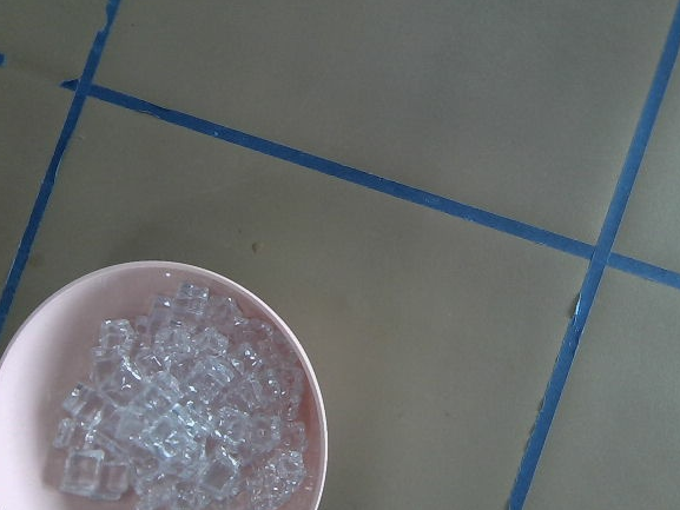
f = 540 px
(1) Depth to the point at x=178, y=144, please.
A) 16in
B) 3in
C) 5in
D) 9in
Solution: A)
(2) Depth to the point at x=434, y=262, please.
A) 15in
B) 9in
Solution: A)
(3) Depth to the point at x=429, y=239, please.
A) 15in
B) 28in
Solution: A)
